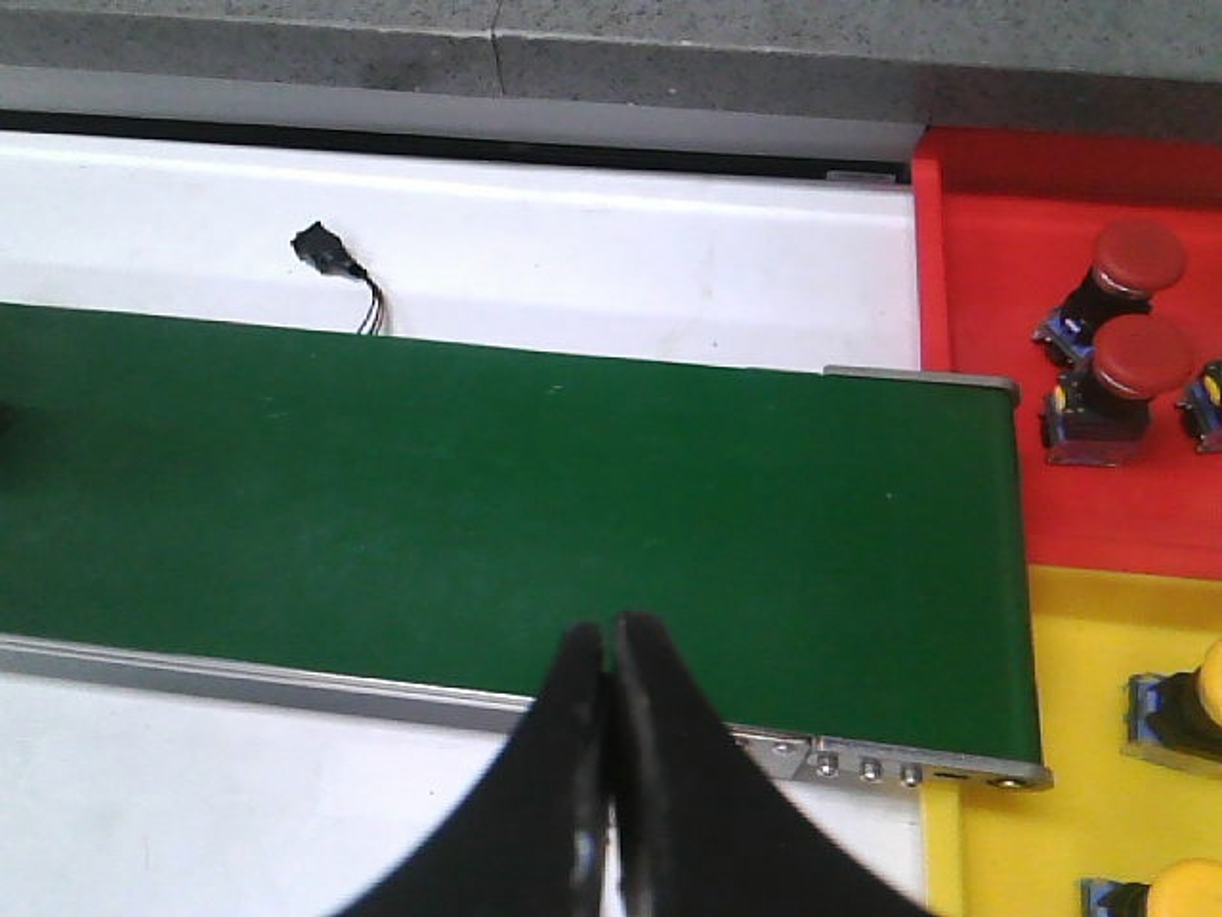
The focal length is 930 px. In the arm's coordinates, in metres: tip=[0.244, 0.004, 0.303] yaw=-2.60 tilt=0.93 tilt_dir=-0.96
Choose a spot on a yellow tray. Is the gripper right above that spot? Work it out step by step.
Yellow tray: pixel (1007, 854)
Spot straight below the gripper: (691, 904)
Gap right in the image ≈ 0.119 m
Gap up in the image ≈ 0.019 m
Image right, in the arm's axes = (cos(yaw), sin(yaw)) = (cos(-2.60), sin(-2.60)) = (-0.857, -0.516)
Image up, in the arm's axes = (-sin(yaw), cos(yaw)) = (0.516, -0.857)
Move = gap right × image right + gap up × image up = 0.119 × (-0.857, -0.516) + 0.019 × (0.516, -0.857) = (-0.092, -0.078) m
Goal = tip + move = (0.244, 0.004) + (-0.092, -0.078) = (0.152, -0.074) m
Length of the move = √((-0.092)² + (-0.078)²) = 0.121 m
Lined up (within 0.02 m)? 0.121 ≥ 0.02, so no
